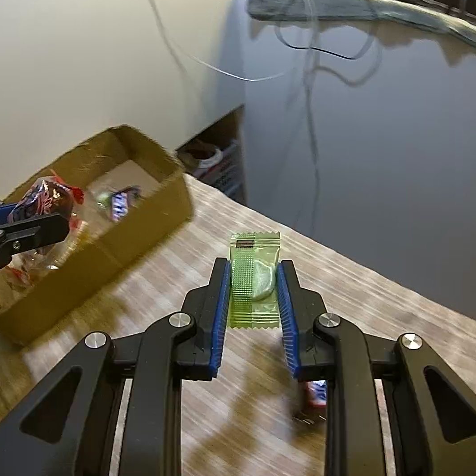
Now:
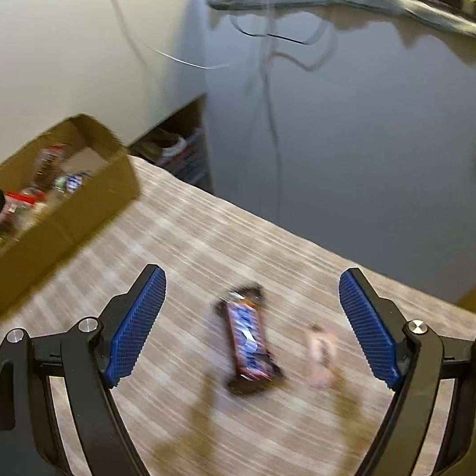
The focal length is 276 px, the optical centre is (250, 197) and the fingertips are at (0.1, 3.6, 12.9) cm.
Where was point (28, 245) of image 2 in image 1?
[71, 268]
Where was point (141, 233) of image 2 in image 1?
[196, 258]
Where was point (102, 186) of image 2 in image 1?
[155, 208]
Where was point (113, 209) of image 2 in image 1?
[165, 231]
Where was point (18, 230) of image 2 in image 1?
[60, 252]
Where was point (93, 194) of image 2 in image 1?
[145, 216]
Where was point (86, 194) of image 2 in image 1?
[138, 216]
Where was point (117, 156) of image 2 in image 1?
[173, 176]
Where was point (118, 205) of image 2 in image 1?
[170, 227]
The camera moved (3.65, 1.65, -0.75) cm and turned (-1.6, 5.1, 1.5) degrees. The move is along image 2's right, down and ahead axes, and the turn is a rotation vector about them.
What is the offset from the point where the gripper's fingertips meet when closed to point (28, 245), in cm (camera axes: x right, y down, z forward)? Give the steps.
Match in image 1: (71, 268)
Lens distortion: too large to triangulate
Depth by eye ~ 18.8 cm
Right of the camera ~ -20.2 cm
Down from the camera ~ 4.3 cm
Offset = (right, down, depth) - fingertips = (-20.2, 4.3, 18.8) - (0.1, 3.6, 12.9) = (-20.3, 0.7, 5.9) cm
Is that point where the fingertips would close? no
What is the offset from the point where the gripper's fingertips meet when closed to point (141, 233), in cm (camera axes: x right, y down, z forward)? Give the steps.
Match in image 1: (196, 258)
Lens distortion: too large to triangulate
Depth by eye ~ 26.0 cm
Right of the camera ~ -10.9 cm
Down from the camera ~ 3.6 cm
Offset = (right, down, depth) - fingertips = (-10.9, 3.6, 26.0) - (0.1, 3.6, 12.9) = (-11.0, 0.0, 13.1) cm
Is that point where the fingertips would close? no
